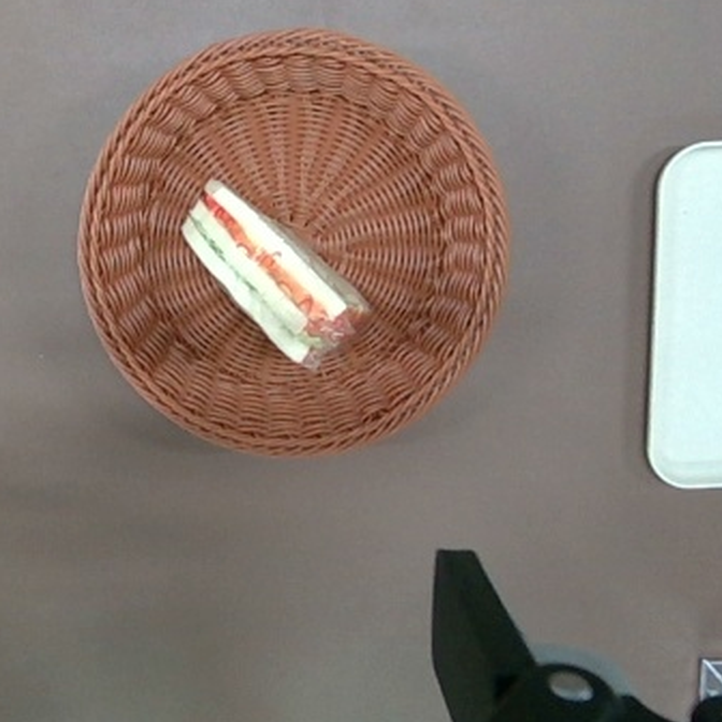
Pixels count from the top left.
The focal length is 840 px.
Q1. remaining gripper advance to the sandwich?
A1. Approximately 0.360 m.

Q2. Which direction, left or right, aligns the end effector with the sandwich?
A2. Right.

